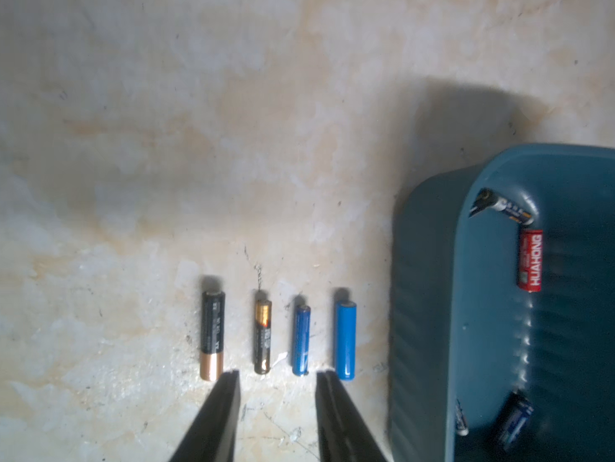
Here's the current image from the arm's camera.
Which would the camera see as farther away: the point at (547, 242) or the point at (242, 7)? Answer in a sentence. It's the point at (547, 242).
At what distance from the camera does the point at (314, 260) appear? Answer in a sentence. Its depth is about 0.191 m.
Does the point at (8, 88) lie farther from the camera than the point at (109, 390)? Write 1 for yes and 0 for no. 0
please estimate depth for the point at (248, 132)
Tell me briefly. About 0.169 m.
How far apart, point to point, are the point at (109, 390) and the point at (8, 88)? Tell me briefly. Looks like 0.160 m.
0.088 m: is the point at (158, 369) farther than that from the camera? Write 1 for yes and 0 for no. 1
